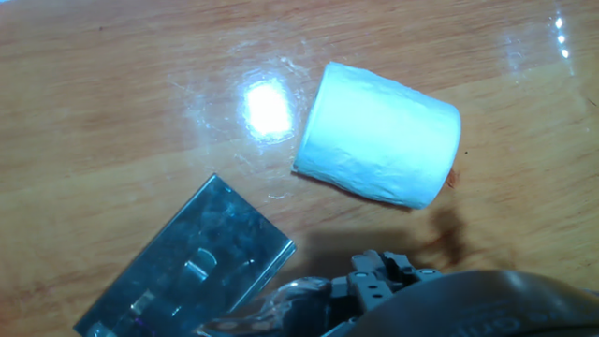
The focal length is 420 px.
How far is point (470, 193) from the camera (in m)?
0.40
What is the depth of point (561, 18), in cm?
40.2
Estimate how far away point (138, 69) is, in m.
0.38
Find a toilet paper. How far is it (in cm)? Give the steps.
Pixel: (381, 139)
Edges: (309, 114), (452, 163)
Apparent span = sqrt((452 - 309)^2 + (163 - 114)^2) = 151 px
Actual span ≈ 11.0 cm
Distance from the camera = focal length * actual span / apparent span = 420 * 11.0 / 151 = 30.6 cm
